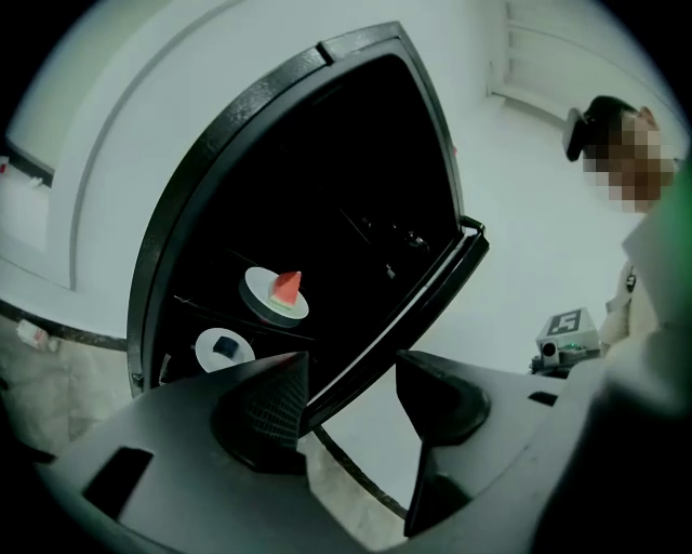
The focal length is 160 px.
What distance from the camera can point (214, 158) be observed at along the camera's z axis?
0.077 metres

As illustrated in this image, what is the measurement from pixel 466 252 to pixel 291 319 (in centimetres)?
37.1

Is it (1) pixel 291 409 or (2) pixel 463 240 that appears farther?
(2) pixel 463 240

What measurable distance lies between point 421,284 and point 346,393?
29.1 centimetres

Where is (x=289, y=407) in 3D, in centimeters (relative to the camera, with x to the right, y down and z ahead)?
(-2.9, 6.5, 6.5)

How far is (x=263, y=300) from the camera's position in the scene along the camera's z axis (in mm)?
251

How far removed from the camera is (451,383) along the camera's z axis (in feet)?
0.127

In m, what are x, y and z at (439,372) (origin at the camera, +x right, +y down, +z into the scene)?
(0.031, 0.034, 0.047)

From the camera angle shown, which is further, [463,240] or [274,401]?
[463,240]

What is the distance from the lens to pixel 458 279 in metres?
0.296

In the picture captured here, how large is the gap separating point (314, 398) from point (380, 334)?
23.7cm

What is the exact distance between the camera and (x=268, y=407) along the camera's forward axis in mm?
50

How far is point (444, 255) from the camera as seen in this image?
1.015 ft

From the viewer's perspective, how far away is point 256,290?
0.257 m

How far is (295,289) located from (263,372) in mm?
261

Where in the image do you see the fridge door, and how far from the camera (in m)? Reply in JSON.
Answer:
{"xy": [415, 308], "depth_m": 0.316}

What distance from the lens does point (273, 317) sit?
0.253 meters

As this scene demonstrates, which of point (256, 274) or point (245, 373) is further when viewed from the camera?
point (256, 274)
